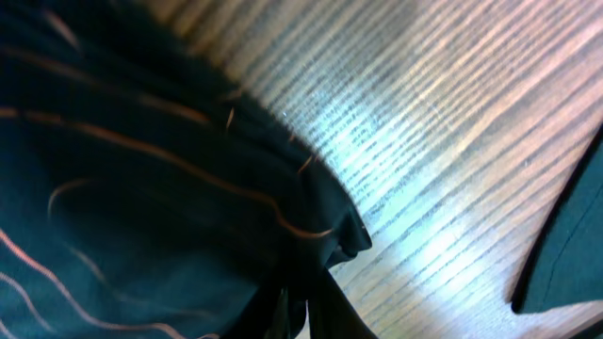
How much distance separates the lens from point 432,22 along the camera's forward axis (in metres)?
0.074

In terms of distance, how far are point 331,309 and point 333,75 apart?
0.054 metres

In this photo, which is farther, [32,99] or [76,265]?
[76,265]

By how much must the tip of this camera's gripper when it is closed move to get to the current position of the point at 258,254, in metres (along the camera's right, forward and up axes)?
(-0.012, 0.002, 0.008)

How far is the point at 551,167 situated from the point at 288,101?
101mm

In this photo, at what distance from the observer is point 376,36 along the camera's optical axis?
0.073 meters

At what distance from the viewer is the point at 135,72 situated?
2.66 inches

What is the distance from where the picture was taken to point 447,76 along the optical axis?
0.082 metres

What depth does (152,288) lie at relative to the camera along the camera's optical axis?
9.5cm

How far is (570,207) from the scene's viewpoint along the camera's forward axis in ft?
0.391

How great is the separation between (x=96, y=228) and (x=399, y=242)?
9.7 centimetres

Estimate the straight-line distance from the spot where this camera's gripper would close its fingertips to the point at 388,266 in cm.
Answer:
4.2

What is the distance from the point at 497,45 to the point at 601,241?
0.116 m

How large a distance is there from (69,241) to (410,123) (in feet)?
0.331

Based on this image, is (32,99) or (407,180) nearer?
(32,99)

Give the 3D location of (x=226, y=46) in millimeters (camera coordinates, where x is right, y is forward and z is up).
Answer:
(-16, 67, 27)

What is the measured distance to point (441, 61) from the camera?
0.080 metres

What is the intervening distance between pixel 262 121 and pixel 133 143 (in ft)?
0.106

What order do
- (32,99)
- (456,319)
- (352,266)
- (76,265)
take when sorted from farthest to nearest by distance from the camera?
(456,319), (352,266), (76,265), (32,99)

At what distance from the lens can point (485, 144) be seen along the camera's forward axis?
0.321 feet

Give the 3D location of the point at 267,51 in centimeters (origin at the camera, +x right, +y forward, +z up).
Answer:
(-0.7, 6.9, 2.6)

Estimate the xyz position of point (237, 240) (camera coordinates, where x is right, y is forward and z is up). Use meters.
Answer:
(-0.019, 0.093, -0.022)

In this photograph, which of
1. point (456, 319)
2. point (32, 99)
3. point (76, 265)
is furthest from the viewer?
point (456, 319)

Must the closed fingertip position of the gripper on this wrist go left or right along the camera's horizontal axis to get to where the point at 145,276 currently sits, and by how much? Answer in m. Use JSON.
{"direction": "left", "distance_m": 0.047}

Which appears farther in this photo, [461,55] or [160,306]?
[160,306]

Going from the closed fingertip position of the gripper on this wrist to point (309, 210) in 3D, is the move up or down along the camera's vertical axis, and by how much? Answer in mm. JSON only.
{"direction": "up", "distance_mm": 22}

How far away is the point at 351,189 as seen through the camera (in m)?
0.095
